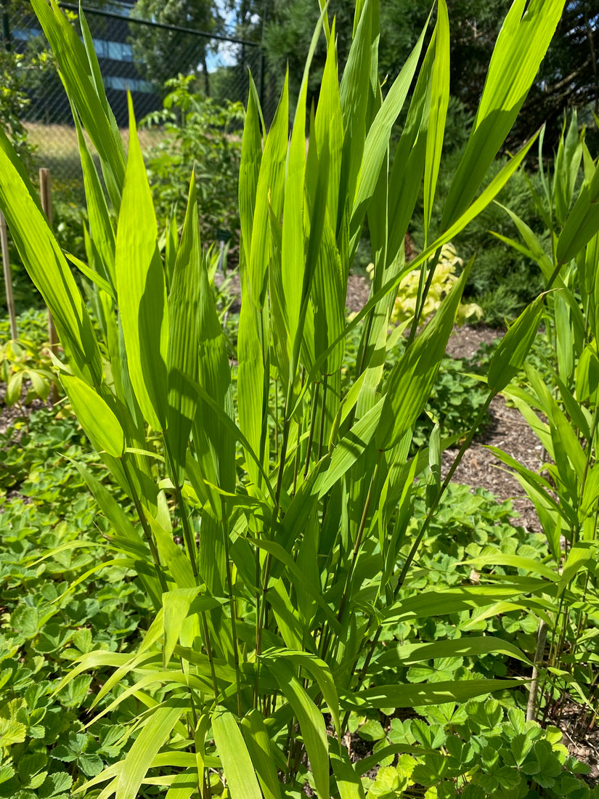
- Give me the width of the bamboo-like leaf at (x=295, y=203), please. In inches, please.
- 0.9 in
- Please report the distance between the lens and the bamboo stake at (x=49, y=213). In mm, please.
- 1458 mm
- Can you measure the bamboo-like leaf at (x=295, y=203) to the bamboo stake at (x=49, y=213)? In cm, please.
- 108.7 cm
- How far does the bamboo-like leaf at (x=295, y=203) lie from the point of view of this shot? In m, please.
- 0.530 m
